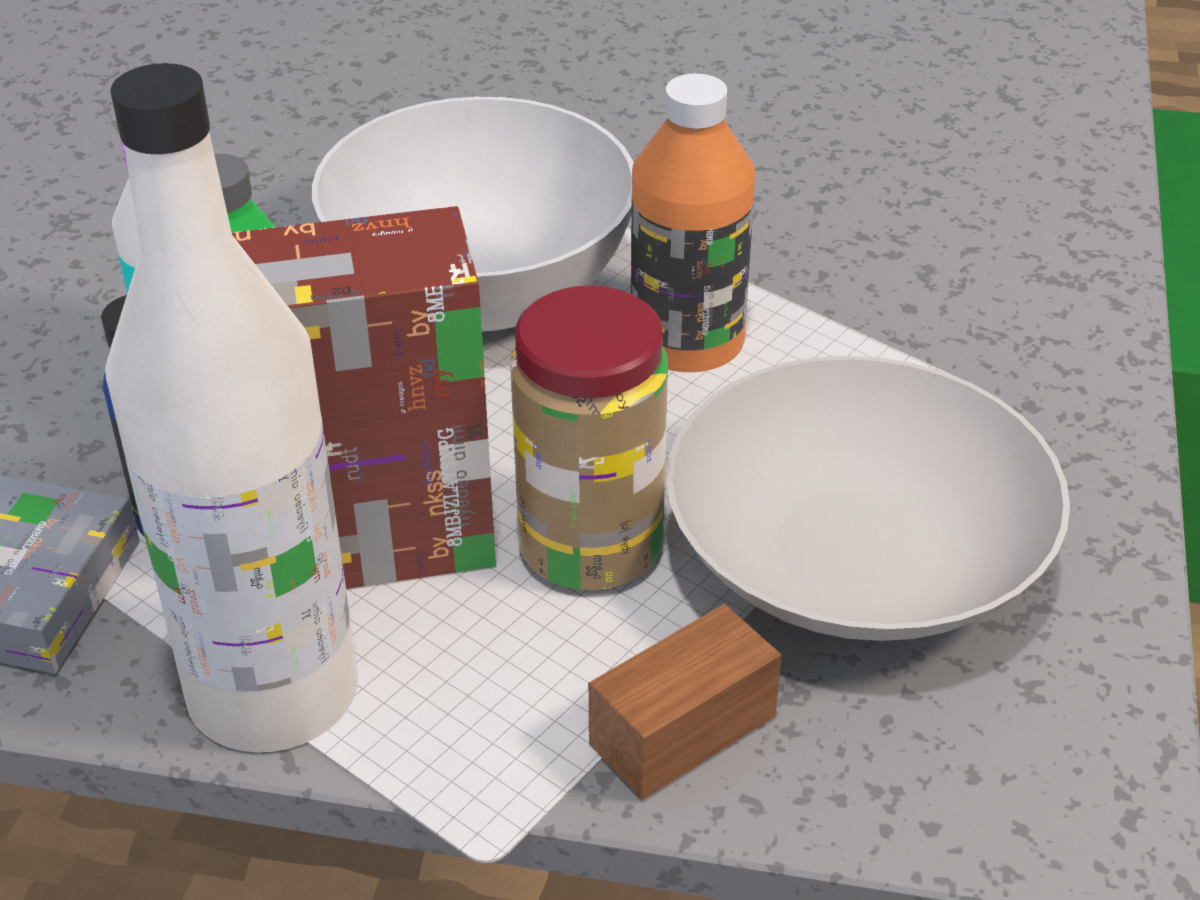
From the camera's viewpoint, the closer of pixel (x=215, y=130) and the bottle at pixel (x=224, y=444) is the bottle at pixel (x=224, y=444).
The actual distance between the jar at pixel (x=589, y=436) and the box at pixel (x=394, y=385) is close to 86 mm.
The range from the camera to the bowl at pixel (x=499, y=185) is 1038 mm.
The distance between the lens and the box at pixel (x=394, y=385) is 753 mm.
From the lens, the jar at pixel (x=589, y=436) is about 756 mm away.
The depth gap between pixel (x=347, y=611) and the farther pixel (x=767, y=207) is 312 mm.
